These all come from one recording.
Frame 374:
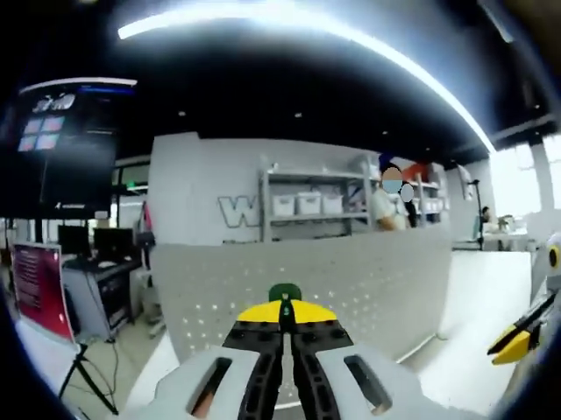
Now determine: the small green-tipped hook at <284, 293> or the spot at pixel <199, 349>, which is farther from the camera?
the spot at pixel <199, 349>

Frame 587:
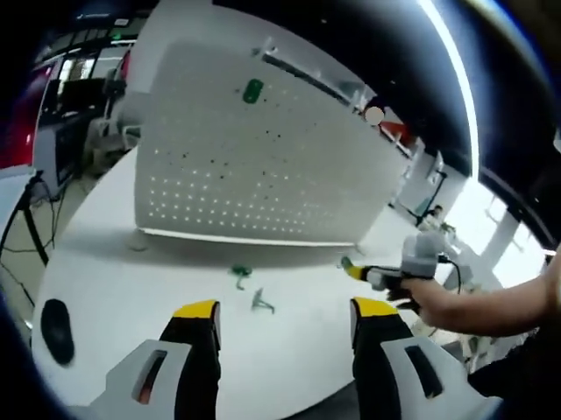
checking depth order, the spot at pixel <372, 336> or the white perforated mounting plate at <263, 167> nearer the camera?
the spot at pixel <372, 336>

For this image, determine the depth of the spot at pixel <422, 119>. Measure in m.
2.9 metres

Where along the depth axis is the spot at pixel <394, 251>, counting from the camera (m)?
0.8 metres

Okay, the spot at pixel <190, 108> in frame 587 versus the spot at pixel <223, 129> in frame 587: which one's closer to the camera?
the spot at pixel <190, 108> in frame 587

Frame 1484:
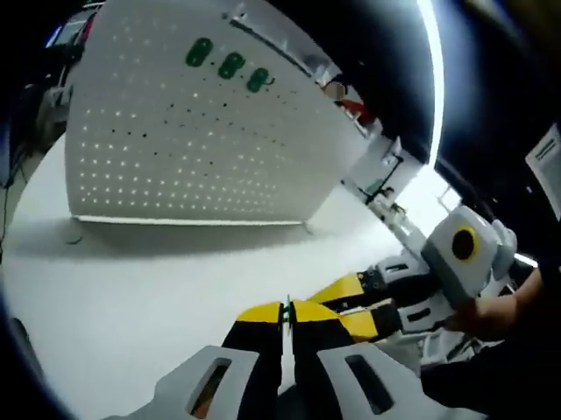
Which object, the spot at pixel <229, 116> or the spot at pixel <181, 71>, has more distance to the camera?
the spot at pixel <229, 116>

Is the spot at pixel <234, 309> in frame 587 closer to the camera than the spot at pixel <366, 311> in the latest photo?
no

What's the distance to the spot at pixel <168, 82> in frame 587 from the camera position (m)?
0.2 metres

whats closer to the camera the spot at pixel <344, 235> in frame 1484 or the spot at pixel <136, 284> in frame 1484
the spot at pixel <136, 284> in frame 1484

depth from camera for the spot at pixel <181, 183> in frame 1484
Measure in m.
0.3 metres

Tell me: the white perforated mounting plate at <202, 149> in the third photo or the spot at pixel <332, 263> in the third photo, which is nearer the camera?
the white perforated mounting plate at <202, 149> in the third photo

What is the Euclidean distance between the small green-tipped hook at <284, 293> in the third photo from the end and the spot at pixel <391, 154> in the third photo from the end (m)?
4.4 metres

